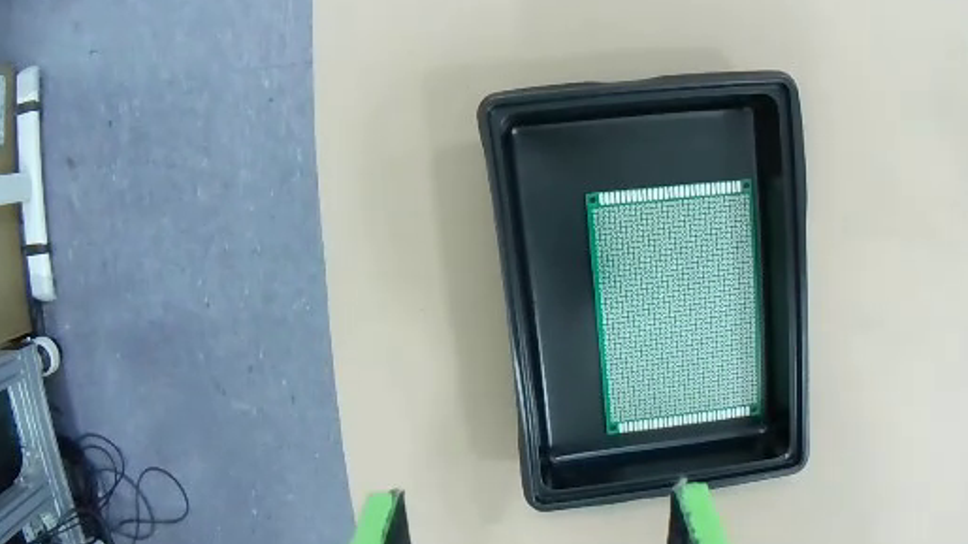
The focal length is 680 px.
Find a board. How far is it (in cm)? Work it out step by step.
Location: (675, 311)
Edges: (668, 185), (689, 425)
Apparent size = sqrt((689 - 668)^2 + (425 - 185)^2) = 241 px
Real size: about 12.0 cm
Distance = focal length * real size / apparent size = 680 * 12.0 / 241 = 33.9 cm
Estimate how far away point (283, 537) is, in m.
1.322
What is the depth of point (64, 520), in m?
1.139
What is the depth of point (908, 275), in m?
0.323
